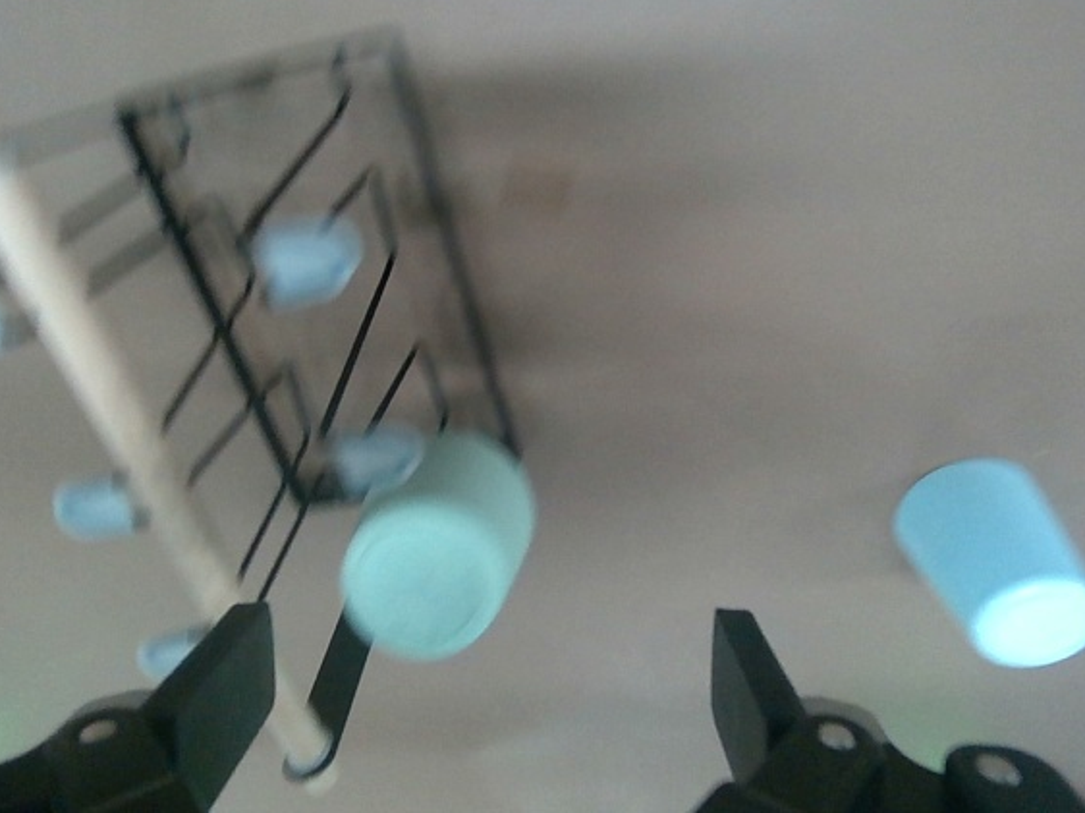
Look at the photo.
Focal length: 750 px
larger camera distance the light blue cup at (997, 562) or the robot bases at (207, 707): the light blue cup
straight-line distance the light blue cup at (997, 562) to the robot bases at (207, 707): 14.0 in
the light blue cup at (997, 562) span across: 2.7 in
